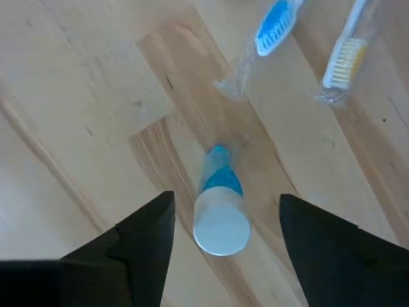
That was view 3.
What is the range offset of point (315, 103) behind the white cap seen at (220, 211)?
roughly 7.7 cm
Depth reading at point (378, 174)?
roughly 19.3 cm
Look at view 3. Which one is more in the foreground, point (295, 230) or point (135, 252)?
point (135, 252)
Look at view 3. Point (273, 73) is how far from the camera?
roughly 17.8 cm
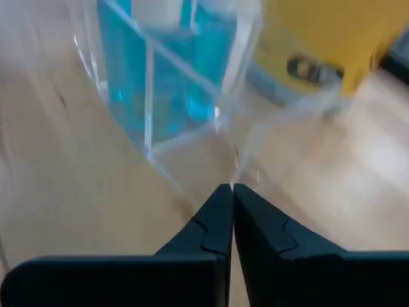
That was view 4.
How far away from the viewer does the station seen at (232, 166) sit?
roughly 17.9 cm
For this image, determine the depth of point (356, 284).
roughly 3.5 cm
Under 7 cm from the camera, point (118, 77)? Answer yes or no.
no
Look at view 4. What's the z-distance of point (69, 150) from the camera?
roughly 16.6 cm
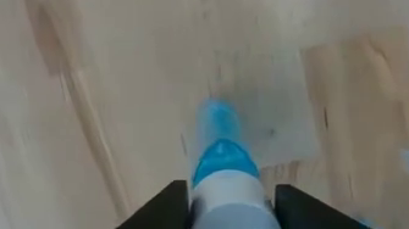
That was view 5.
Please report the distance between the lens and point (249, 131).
roughly 17.8 cm
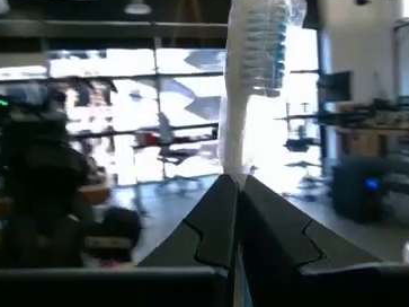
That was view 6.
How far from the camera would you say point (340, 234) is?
roughly 311.3 cm
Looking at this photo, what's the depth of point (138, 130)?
roughly 446.8 cm
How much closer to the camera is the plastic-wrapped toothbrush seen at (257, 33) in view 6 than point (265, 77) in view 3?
7.9 cm
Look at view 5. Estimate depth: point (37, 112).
roughly 18.2 cm
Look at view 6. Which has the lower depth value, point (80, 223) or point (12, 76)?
point (80, 223)
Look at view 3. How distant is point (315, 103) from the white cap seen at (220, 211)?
roughly 11.6 cm
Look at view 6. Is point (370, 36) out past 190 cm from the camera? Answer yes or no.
yes
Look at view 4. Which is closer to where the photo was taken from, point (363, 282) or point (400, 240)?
point (363, 282)
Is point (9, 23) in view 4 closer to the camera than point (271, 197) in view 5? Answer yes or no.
no
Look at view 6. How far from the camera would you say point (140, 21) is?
roughly 442.3 cm
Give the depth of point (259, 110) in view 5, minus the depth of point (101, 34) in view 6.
-409.8 cm
